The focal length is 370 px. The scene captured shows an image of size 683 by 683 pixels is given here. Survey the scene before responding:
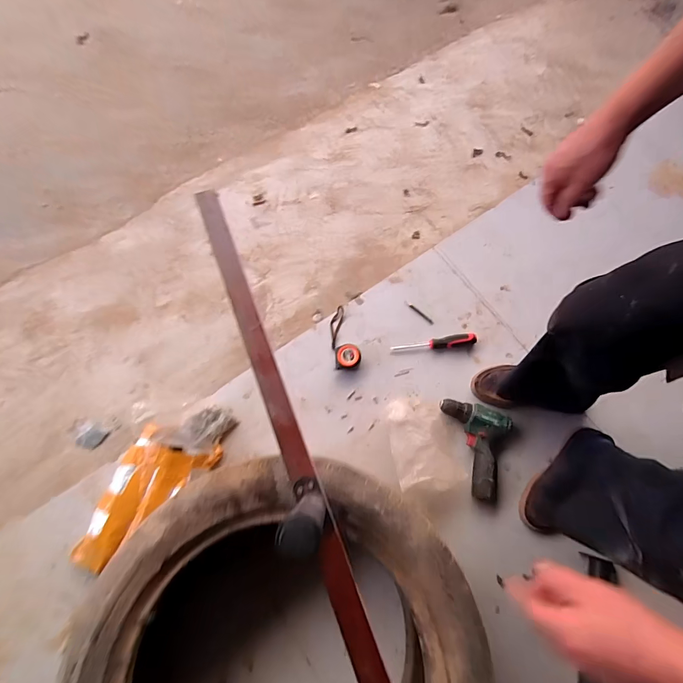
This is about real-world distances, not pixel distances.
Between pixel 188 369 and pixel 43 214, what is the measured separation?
82.7cm

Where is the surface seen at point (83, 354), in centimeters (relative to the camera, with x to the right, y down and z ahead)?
(-71.4, 3.6, 101.4)

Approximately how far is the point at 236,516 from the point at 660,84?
2.474ft

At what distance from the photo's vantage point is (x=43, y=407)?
37.90 inches

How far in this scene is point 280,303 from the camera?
105.0 cm

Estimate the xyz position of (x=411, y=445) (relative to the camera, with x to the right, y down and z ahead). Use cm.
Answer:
(14.5, 21.6, 76.3)

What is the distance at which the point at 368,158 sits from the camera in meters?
1.246

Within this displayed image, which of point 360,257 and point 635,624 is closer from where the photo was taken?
point 635,624

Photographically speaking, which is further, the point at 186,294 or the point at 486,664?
the point at 186,294

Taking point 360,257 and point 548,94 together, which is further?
point 548,94

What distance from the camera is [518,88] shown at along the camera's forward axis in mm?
1325

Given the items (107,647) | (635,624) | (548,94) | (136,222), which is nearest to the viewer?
(635,624)

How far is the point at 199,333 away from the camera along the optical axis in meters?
1.023

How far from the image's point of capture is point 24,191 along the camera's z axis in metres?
1.262

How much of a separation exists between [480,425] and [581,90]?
4.158ft

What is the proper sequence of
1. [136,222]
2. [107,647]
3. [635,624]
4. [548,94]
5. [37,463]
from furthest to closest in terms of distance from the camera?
[548,94]
[136,222]
[37,463]
[107,647]
[635,624]

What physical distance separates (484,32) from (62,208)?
174.2 centimetres

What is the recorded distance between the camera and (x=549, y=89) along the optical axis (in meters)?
1.315

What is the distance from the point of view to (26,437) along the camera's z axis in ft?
3.050

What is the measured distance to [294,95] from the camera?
1.385 meters

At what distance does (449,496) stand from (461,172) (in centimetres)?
100.6

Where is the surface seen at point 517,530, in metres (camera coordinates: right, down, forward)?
(0.381, 0.409, 0.794)

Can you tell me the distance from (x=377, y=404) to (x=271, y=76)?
4.381 feet
